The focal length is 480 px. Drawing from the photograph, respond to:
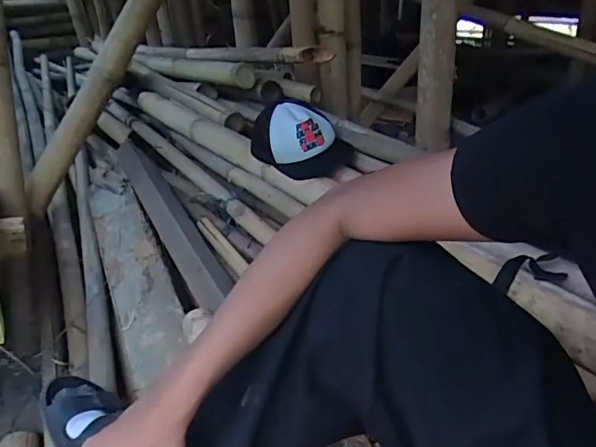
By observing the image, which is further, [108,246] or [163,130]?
[163,130]

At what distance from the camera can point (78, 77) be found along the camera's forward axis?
2.270 metres

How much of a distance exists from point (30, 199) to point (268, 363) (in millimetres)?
917

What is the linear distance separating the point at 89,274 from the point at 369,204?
77.0 cm

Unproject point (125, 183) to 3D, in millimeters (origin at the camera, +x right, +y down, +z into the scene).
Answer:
(-406, -95, 1116)

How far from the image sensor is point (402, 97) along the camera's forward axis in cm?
171.9

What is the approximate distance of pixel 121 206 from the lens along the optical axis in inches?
42.37

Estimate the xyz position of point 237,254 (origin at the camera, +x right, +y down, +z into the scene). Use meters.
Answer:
(-0.128, 0.066, 1.006)

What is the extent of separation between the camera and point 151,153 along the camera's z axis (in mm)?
1316

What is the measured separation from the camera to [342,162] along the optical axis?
1028mm

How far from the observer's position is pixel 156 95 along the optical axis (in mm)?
1465

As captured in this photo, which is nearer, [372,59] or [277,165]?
[277,165]

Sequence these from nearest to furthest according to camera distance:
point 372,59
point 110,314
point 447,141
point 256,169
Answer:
point 110,314, point 256,169, point 447,141, point 372,59

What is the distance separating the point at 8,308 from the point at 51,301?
0.087m

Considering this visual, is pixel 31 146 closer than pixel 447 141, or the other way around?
pixel 447 141

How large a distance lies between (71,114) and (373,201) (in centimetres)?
89.1

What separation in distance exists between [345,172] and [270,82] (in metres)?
0.463

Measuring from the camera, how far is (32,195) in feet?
3.594

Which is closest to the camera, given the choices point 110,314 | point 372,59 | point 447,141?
point 110,314

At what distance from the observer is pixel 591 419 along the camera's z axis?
36.6 cm

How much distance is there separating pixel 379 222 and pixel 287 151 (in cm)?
65.1

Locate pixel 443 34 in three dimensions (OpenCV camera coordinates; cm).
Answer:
(32.1, -41.8, 104.0)

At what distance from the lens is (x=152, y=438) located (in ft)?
1.319
